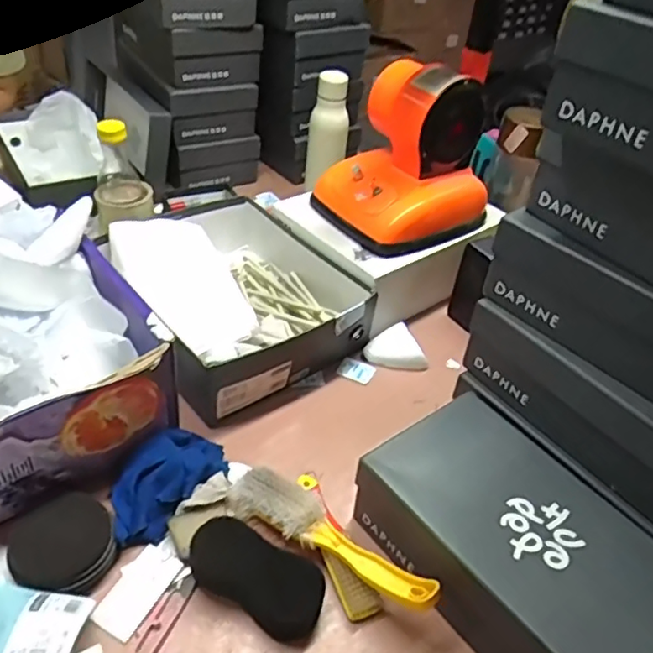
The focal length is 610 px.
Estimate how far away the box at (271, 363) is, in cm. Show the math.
Opposite edges: (217, 202), (215, 426)
Real span parallel to the image plane ≈ 31.0 cm
Apparent span = sqrt((217 - 215)^2 + (426 - 202)^2) = 224 px
Distance = focal length * real span / apparent span = 610 * 31.0 / 224 = 84.4 cm
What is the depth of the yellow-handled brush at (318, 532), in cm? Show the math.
Opposite edges: (235, 482), (439, 594)
Real span parallel to the image plane ≈ 22.2 cm
Apparent span = sqrt((439 - 235)^2 + (594 - 482)^2) = 233 px
Distance = focal length * real span / apparent span = 610 * 22.2 / 233 = 58.1 cm
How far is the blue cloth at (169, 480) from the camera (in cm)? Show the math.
Opposite edges: (219, 444), (120, 546)
Real span parallel to the image plane ≈ 14.7 cm
Apparent span = sqrt((219 - 120)^2 + (546 - 444)^2) = 142 px
Distance = focal length * real span / apparent span = 610 * 14.7 / 142 = 63.1 cm
